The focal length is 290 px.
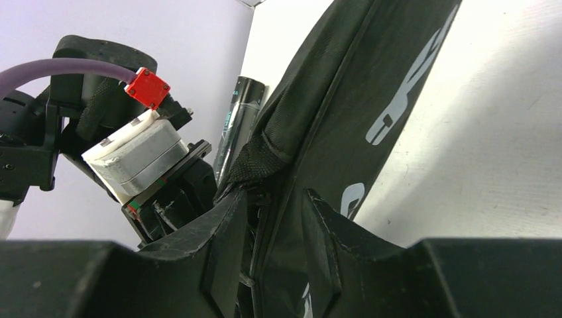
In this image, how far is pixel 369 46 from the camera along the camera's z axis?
14.1cm

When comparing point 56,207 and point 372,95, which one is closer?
point 372,95

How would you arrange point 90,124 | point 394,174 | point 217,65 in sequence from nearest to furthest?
point 90,124 → point 394,174 → point 217,65

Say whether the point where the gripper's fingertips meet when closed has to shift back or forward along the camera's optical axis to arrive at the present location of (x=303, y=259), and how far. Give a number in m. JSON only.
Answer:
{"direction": "forward", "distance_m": 0.045}

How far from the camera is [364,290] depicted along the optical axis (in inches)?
2.09

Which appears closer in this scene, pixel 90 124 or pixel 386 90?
pixel 386 90

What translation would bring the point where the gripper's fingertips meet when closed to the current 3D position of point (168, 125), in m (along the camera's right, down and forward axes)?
(-0.059, -0.037, 0.013)

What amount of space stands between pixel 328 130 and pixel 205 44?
70.2 cm

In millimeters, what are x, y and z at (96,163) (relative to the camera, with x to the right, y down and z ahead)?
(-97, 3, 151)

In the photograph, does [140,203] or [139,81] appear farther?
[140,203]

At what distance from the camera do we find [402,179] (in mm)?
366

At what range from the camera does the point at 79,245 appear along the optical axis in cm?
3.3

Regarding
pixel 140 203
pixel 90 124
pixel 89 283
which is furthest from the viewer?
pixel 90 124

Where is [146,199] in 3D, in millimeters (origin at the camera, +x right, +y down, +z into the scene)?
(-89, 28, 193)

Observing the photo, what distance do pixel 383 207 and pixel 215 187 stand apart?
242mm

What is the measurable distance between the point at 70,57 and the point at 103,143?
96mm

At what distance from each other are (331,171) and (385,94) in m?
0.056

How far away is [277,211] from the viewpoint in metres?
0.159

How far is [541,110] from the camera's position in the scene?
0.270 meters

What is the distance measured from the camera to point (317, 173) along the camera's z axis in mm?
166

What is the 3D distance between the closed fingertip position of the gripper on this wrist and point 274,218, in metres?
0.019

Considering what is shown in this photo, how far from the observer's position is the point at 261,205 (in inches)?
6.30

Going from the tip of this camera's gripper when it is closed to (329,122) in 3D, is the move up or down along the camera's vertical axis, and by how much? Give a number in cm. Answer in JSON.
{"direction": "up", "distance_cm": 3.7}

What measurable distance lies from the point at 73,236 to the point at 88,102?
2.018 feet

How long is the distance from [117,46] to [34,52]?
528 millimetres

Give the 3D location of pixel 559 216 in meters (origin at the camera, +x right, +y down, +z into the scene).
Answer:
(0.243, 0.050, 0.246)

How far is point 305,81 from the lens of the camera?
137mm
